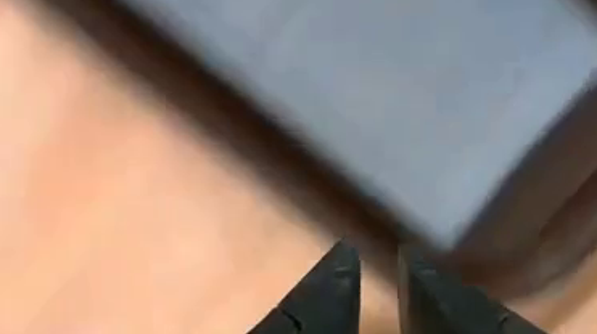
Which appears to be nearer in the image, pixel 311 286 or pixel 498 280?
pixel 311 286

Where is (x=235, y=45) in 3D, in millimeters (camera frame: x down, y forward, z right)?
(-51, 221, -26)

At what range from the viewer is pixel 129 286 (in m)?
0.257

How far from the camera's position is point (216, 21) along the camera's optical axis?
0.218 metres

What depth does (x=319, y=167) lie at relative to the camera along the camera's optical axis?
238mm

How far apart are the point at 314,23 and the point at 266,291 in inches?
5.15

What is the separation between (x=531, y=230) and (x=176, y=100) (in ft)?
0.590

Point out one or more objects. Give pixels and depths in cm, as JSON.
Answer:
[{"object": "tray", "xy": [592, 193], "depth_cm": 24.3}]

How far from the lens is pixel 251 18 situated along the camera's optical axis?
219 mm

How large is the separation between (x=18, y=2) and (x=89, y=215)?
0.314 ft

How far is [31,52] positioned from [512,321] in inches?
8.89

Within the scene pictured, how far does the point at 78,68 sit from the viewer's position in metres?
0.231

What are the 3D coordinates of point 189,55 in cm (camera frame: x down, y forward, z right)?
(-4.7, 22.5, -4.6)

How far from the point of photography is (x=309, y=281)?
0.277 ft

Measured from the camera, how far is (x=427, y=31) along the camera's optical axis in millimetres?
223

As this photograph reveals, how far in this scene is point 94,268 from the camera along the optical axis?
0.255 meters

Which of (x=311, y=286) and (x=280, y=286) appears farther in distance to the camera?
(x=280, y=286)
